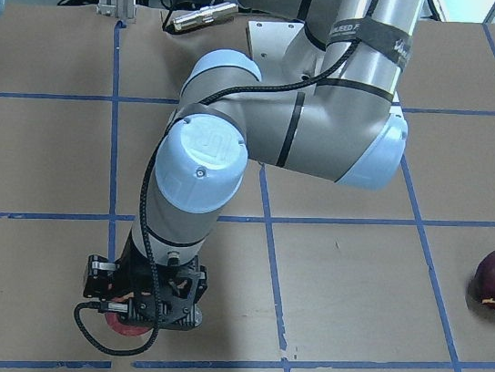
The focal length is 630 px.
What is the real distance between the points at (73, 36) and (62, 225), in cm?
41.9
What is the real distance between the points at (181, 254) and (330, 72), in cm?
22.5
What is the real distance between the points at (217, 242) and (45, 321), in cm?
28.1
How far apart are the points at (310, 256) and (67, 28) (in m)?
0.624
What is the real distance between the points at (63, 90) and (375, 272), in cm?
59.9
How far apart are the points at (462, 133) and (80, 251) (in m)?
0.688
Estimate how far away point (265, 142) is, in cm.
60.7
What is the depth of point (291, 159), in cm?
61.8
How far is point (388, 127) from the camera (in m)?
0.595
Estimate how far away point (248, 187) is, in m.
1.010
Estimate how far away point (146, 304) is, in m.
0.637
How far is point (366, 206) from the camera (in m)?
1.001
